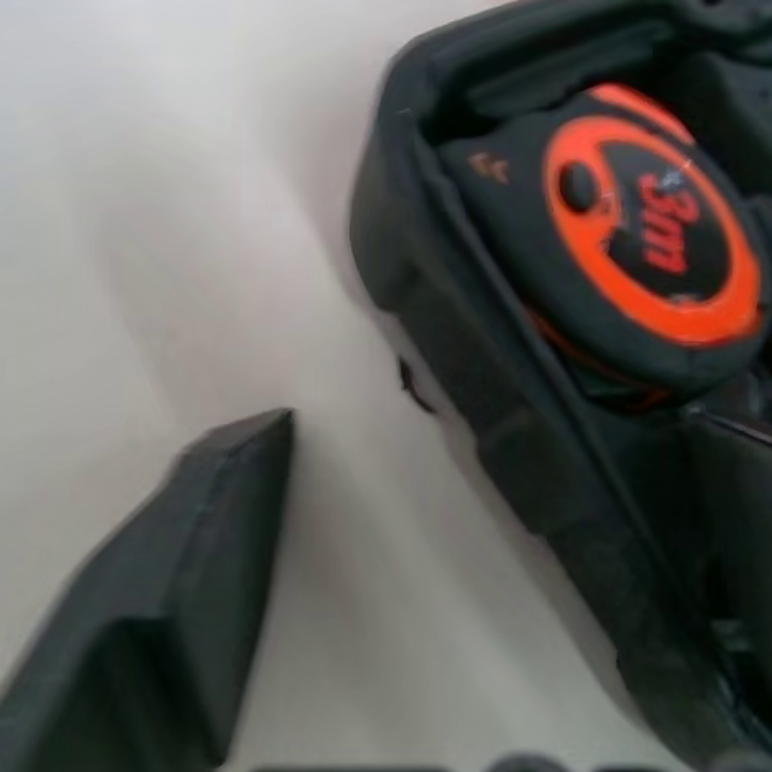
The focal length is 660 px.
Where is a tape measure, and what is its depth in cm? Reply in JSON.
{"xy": [623, 239], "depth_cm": 10.3}
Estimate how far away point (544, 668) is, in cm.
10.4
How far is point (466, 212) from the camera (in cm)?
9.5
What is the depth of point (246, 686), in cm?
8.0
